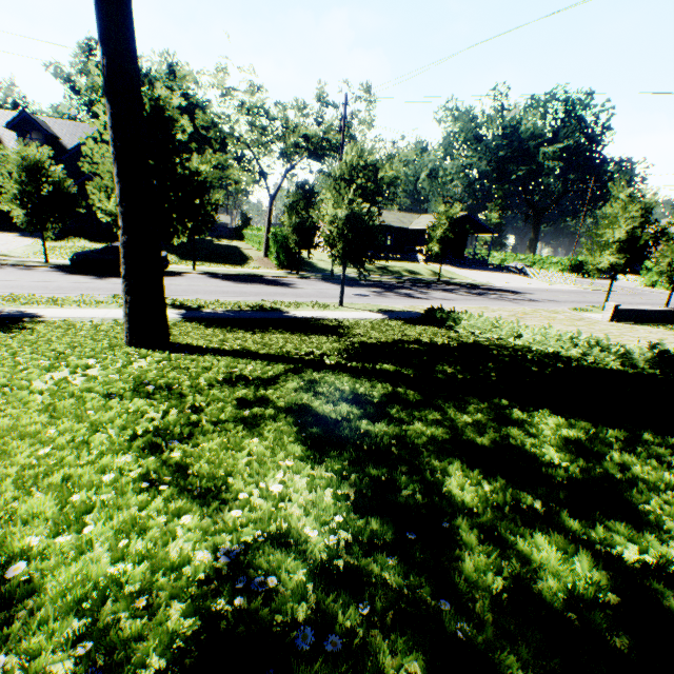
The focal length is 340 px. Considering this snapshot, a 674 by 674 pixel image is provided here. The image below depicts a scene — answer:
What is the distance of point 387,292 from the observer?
2086cm

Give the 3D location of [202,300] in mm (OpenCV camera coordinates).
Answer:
(-5422, -1467, 13609)

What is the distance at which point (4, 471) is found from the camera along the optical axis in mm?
2457

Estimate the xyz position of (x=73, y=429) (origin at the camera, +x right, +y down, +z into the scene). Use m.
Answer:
(-2.50, 0.87, 3.20)

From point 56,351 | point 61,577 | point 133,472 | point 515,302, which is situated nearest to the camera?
point 61,577

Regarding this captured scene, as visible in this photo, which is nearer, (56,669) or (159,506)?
(56,669)

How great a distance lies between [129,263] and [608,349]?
1021 centimetres

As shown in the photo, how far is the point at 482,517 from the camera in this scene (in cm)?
220

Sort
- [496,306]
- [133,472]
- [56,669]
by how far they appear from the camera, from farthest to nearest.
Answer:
[496,306] → [133,472] → [56,669]

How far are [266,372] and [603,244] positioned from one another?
22807mm

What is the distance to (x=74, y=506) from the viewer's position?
7.19 feet

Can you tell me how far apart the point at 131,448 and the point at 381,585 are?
2.37m

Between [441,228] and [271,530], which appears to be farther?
[441,228]

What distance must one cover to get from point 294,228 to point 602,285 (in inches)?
1594

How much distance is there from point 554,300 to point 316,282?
16.9 metres

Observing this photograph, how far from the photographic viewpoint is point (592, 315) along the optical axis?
18328 mm

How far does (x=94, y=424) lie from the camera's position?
3324 mm

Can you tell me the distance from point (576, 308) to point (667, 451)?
2097cm

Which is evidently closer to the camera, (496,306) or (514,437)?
(514,437)

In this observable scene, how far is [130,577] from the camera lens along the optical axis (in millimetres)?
1718

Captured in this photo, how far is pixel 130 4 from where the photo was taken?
5441 mm

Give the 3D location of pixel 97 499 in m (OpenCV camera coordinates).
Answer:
(-1.58, 1.08, 2.23)

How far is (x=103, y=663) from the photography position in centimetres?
139
